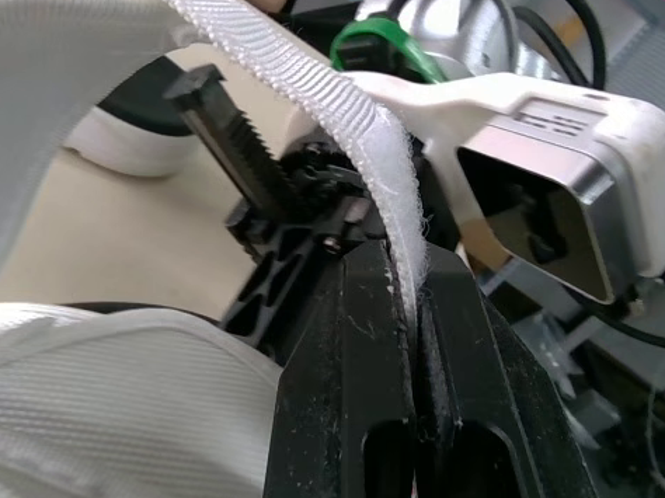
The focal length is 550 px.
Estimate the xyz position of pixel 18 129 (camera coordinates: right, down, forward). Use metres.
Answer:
(-0.052, -0.020, 0.091)

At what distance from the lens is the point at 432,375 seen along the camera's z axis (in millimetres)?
67

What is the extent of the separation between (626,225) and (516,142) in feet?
0.095

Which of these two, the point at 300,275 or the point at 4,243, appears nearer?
the point at 4,243

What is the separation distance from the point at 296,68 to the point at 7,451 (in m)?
0.072

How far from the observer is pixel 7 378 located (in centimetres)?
9.2

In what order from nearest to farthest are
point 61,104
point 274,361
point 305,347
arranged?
point 305,347 → point 61,104 → point 274,361

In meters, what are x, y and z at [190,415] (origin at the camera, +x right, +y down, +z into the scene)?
(-0.026, 0.030, 0.103)

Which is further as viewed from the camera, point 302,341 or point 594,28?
point 594,28

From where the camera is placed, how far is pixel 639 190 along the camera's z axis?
111mm

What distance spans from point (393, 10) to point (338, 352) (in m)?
0.144

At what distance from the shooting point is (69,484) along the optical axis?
0.090 m

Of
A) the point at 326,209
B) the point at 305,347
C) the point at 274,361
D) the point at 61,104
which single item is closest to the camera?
the point at 305,347

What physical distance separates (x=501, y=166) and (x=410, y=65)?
55 millimetres

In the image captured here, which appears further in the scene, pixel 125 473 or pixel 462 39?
pixel 462 39

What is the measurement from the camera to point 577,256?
125 mm

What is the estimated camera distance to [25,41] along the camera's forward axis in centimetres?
7.5

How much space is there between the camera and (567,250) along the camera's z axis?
12.6 centimetres

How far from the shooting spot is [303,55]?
0.078m

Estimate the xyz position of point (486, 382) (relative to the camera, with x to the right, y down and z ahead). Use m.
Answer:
(0.017, 0.015, 0.063)

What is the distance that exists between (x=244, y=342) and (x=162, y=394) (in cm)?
2.1

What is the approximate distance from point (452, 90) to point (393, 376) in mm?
99

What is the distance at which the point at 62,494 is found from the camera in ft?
0.290
